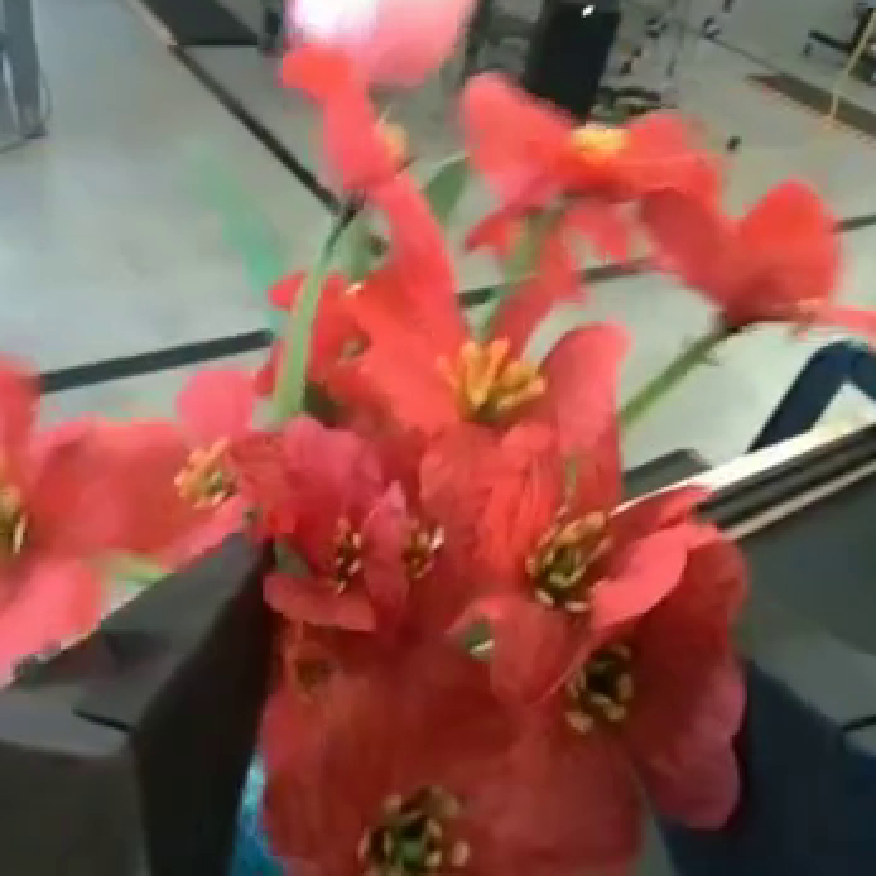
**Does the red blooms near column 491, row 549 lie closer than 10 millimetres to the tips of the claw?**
No.

